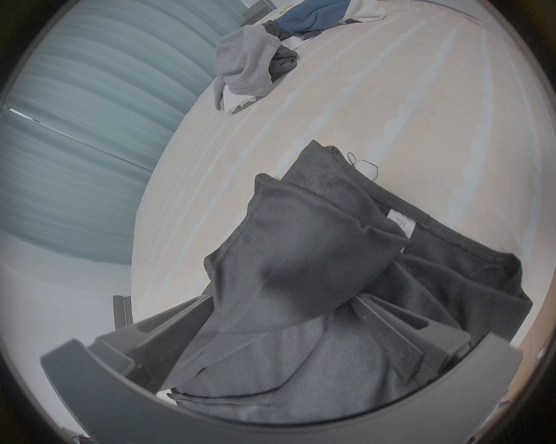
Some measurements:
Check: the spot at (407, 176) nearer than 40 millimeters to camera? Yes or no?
no
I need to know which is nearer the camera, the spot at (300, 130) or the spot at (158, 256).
the spot at (300, 130)
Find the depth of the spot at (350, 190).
102 millimeters
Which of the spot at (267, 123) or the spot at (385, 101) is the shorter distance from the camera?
the spot at (385, 101)
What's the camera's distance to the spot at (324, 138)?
135 millimeters
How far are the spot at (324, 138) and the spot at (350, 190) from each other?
70 millimeters
